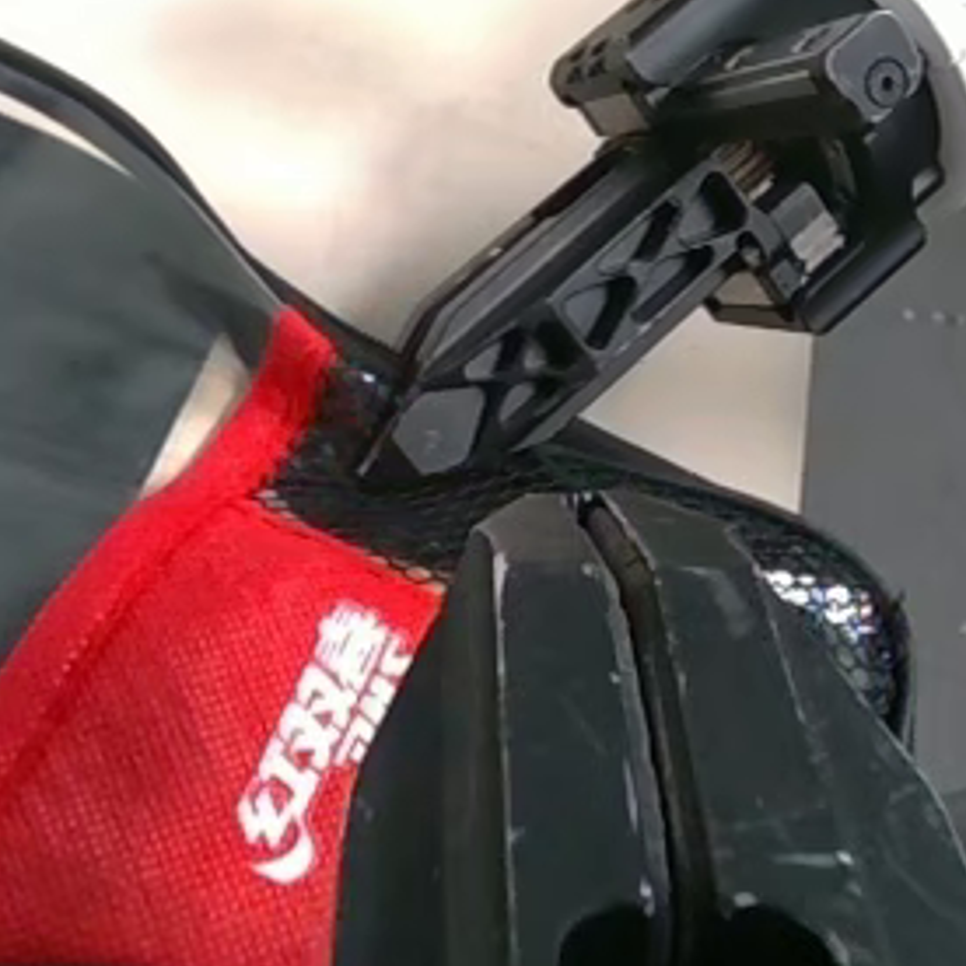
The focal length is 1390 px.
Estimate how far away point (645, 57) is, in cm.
20.4
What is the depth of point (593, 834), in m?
0.061
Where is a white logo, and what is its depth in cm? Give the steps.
Location: (348, 680)
Edge pixels: (257, 870), (377, 617)
Size in pixels = √((377 - 257)² + (870 - 617)²) = 280 px
Actual size ≈ 4.2 cm
Distance = focal length × actual size / size in pixels = 1390 × 4.2 / 280 = 20.9 cm
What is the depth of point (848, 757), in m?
0.068
